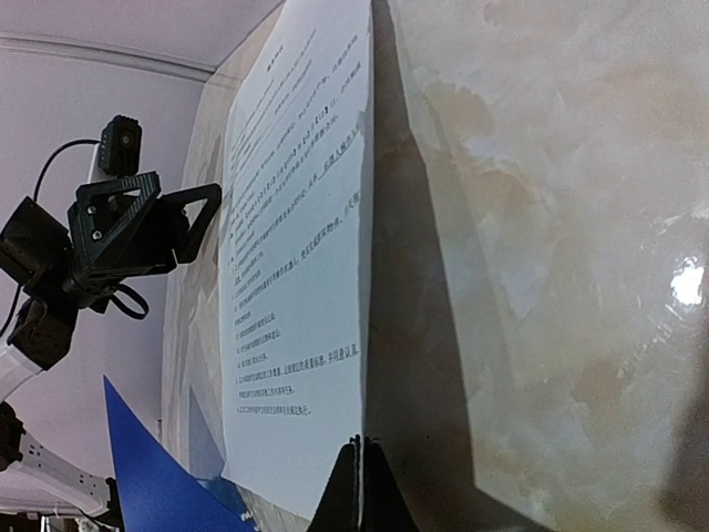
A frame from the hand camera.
[request] Is pixel x=250, y=103 at a shallower depth than pixel x=85, y=491? Return JSON.
[reply] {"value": true}
[request] Looking at this photo, would you say pixel x=654, y=369 is nearer to the camera than pixel x=265, y=153? Return JSON.
[reply] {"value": true}
[request] Which has more distance from the camera: pixel x=130, y=382 or pixel x=502, y=169? Return JSON.
[reply] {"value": "pixel x=130, y=382"}
[request] how far apart pixel x=562, y=28 and pixel x=265, y=153
Report lengths in m. Roughly is fine. Return JSON.
[reply] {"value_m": 0.18}
[request] Camera distance of pixel x=562, y=28 (m)? Roughly is fine. Return JSON.
[reply] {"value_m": 0.06}
